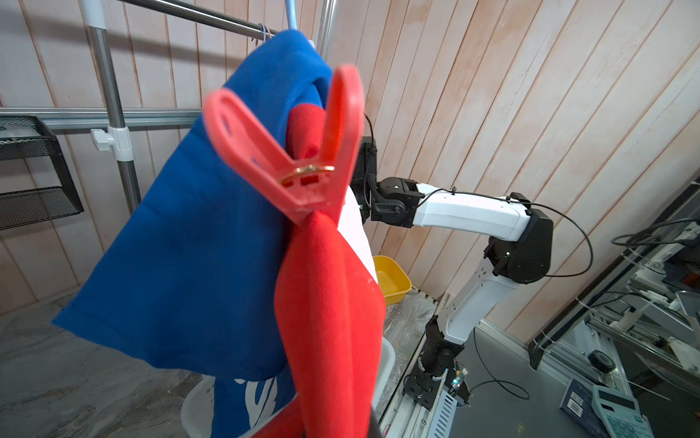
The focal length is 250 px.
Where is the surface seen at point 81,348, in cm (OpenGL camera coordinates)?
(-54.2, -24.3, -47.5)

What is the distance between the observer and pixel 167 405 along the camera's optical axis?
444 millimetres

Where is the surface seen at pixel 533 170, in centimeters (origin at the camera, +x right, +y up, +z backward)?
(48.7, 11.9, -68.5)

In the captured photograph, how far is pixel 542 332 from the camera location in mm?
755

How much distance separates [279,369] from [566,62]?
0.823 m

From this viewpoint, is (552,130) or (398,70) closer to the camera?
(552,130)

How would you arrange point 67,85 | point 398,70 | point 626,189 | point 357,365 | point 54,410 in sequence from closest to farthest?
point 357,365, point 54,410, point 67,85, point 626,189, point 398,70

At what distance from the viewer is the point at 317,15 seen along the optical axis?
0.824 meters

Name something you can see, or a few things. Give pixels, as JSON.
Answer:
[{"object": "red clothespin", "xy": [312, 192]}]

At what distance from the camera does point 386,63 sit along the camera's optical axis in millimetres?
812

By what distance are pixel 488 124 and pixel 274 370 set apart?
797 mm

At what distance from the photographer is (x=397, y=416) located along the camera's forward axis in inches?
21.14

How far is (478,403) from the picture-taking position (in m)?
0.603

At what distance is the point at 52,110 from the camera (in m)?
0.438

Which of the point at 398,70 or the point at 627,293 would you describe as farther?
the point at 398,70

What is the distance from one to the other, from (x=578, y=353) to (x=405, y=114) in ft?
2.972

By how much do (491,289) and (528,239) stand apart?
0.126 metres

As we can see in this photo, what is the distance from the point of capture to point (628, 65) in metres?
0.551
